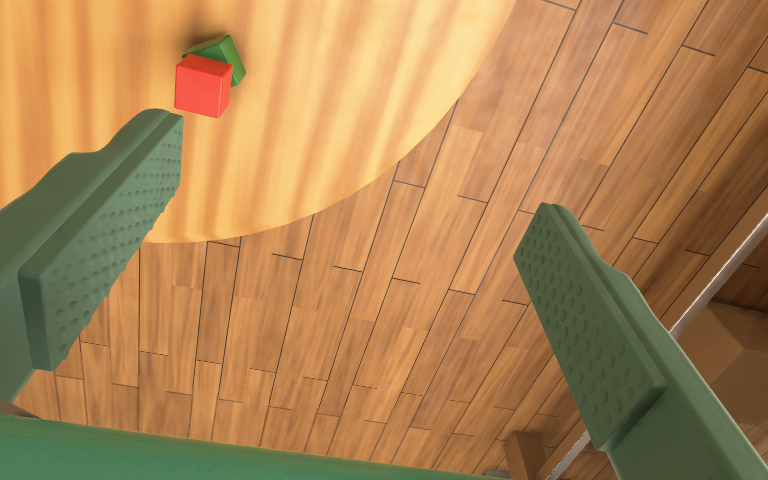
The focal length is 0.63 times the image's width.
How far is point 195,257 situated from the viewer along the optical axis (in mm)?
1405

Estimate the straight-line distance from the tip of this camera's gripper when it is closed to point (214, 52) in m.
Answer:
0.40

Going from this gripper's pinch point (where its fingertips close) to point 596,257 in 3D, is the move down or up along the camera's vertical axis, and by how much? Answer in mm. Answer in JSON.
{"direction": "down", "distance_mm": 18}

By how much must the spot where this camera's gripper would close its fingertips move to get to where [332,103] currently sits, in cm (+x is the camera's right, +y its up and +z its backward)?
(-5.2, 13.9, -40.4)

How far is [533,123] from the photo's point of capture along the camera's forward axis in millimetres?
1211

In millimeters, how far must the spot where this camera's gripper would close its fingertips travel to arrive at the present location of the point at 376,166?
457

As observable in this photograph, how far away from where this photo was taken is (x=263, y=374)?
1693 millimetres

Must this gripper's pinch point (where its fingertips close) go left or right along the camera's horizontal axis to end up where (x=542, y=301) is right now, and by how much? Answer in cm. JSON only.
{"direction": "right", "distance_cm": 4.9}

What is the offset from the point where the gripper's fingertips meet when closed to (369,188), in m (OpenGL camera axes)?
(-0.033, 0.123, -1.152)

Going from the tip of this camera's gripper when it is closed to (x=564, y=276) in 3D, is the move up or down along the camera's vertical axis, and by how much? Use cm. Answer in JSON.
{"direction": "down", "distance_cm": 2.3}

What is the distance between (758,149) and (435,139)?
84.4 centimetres

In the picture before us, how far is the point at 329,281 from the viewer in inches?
57.91

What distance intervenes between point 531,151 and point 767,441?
178.2 cm

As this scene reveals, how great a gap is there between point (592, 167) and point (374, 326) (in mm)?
801

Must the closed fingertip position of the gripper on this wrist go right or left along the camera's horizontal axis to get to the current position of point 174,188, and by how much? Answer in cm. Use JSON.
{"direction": "left", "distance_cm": 5.2}

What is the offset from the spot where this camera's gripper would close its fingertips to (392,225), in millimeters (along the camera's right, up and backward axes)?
(29, 27, -1220)

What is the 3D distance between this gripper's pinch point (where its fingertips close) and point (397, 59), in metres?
0.42

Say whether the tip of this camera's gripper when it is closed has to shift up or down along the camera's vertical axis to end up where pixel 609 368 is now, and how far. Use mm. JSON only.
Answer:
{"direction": "down", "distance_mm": 41}

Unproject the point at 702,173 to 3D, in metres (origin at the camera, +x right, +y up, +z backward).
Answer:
(0.849, 0.177, -1.306)

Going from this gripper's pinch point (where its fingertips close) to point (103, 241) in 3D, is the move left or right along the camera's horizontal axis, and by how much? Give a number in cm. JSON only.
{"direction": "left", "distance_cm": 4.7}
